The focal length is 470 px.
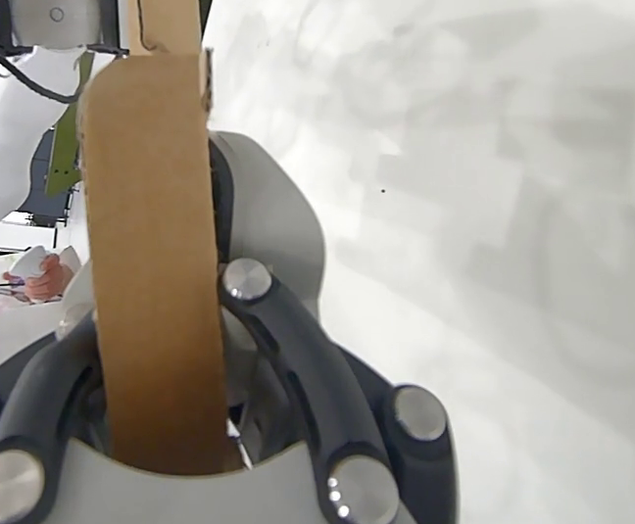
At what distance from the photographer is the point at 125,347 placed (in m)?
0.079

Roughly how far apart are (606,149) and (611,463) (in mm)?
115

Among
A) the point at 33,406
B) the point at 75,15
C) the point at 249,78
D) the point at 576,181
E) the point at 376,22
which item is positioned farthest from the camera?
the point at 249,78

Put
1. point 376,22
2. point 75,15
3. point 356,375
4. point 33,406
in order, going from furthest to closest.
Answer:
point 376,22 > point 75,15 > point 356,375 > point 33,406

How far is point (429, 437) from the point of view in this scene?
0.078m

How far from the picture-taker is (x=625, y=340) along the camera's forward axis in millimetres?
194

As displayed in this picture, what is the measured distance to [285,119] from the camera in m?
0.406

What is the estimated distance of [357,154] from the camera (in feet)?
1.062

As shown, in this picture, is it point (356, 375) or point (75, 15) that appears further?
point (75, 15)

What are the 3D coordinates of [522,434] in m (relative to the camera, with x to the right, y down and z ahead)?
(0.084, 0.071, 0.231)

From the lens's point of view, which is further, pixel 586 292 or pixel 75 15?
pixel 75 15

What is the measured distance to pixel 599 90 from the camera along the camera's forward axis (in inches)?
7.61

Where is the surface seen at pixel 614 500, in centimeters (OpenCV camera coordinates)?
(10.5, 8.4, 20.0)

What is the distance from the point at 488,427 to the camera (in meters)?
0.246

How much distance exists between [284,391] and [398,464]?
19 millimetres

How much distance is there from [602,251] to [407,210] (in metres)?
0.107

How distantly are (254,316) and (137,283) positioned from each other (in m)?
0.021

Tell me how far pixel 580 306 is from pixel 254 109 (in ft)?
1.137

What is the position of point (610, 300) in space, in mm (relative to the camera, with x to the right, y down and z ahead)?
(107, 13, 197)

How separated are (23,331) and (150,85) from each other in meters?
0.941

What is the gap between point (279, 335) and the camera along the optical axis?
8.3 cm

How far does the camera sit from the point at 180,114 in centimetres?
7.4

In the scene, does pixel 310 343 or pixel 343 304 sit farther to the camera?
pixel 343 304
